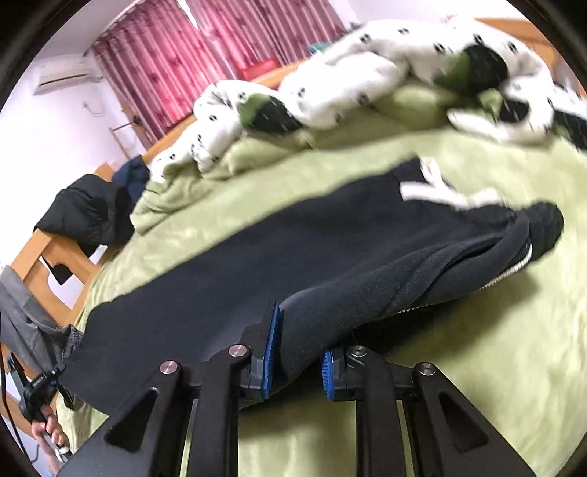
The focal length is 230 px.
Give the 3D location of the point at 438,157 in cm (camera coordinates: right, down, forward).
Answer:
(25.4, -16.7, 32.5)

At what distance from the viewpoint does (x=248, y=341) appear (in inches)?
3.34

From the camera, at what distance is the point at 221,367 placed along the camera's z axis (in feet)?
0.22

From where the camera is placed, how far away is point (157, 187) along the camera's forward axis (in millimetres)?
664

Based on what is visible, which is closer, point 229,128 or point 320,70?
point 320,70

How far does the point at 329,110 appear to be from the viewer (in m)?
0.42

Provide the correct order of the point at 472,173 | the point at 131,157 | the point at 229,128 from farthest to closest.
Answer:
the point at 131,157
the point at 229,128
the point at 472,173

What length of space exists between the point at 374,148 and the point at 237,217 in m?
0.33

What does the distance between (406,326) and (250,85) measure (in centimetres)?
68.1

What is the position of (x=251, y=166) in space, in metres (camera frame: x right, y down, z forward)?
(-0.133, -0.237, 0.601)

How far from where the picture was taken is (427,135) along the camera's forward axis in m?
0.40

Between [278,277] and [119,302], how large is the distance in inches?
18.07

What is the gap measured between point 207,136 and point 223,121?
6.4 cm

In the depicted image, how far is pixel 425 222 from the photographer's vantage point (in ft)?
0.67

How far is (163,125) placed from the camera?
70.06 inches

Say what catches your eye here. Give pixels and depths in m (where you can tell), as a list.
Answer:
- waistband (528, 227)
- pants (330, 250): 0.268 m
- white drawstring (441, 190): 0.208 m

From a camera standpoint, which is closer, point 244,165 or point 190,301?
point 190,301

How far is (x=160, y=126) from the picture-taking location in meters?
1.78
